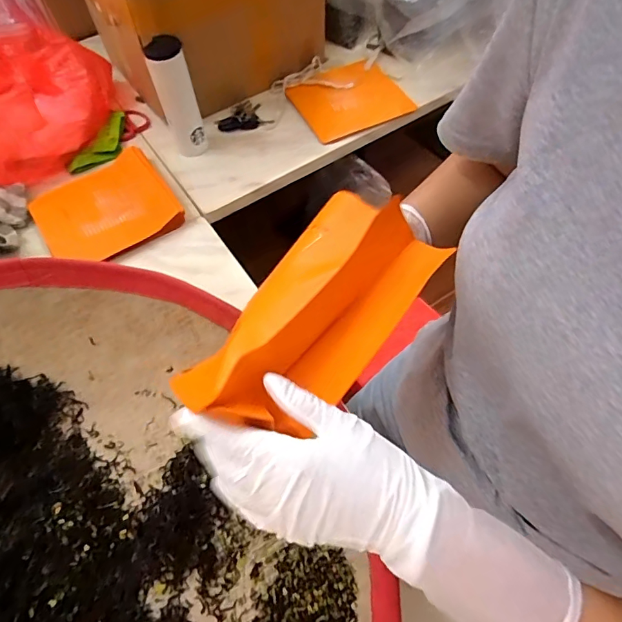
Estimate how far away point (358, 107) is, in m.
1.009
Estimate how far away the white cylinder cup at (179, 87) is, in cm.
85.4
